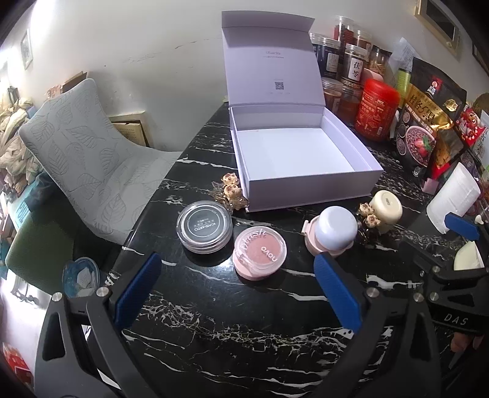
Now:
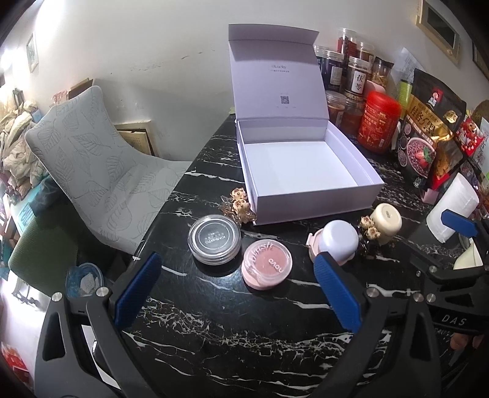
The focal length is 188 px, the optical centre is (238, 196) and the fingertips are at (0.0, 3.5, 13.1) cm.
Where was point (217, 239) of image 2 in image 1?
[207, 226]
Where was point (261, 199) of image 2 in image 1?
[253, 183]
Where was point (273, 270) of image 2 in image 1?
[266, 259]
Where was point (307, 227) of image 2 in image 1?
[302, 214]
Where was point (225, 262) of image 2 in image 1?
[215, 251]
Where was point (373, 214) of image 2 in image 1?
[373, 201]
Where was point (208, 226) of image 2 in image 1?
[197, 213]
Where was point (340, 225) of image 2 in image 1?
[337, 211]
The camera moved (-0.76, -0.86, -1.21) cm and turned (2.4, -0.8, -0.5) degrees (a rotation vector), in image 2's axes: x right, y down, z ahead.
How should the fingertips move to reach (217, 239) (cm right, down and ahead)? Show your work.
Same point in image 1: (207, 226)
Lens distortion: small
Corrected for the turn = (207, 226) rotated by (-2.4, 0.8, 0.5) degrees = (209, 234)
Disparity in x = 209 - 217 = -8 px, too small to triangulate
Depth by eye ≈ 21.9 cm
Right of the camera = (x - centre x) × depth / focal length = (217 - 238) × 21.9 / 188 = -2.4 cm
Down from the camera = (y - centre y) × depth / focal length = (239 - 196) × 21.9 / 188 = 5.0 cm
From the fingertips = (right, down, depth) - fingertips = (-2.4, 5.0, 21.9) - (0.0, 3.5, 13.1) = (-2.4, 1.5, 8.8) cm
Between the fingers? no
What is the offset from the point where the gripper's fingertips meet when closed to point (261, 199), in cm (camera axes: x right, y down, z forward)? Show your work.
Same point in image 1: (253, 183)
Lens distortion: small
Corrected for the turn = (253, 183) rotated by (-2.4, 0.8, 0.5) degrees = (256, 191)
Disparity in y = 191 - 199 = -8 px, too small to triangulate
Depth by eye ≈ 22.9 cm
Right of the camera = (x - centre x) × depth / focal length = (261 - 238) × 22.9 / 188 = 2.8 cm
Down from the camera = (y - centre y) × depth / focal length = (199 - 196) × 22.9 / 188 = 0.4 cm
From the fingertips = (right, down, depth) - fingertips = (2.8, 0.4, 22.9) - (0.0, 3.5, 13.1) = (2.8, -3.1, 9.8) cm
Between the fingers? no
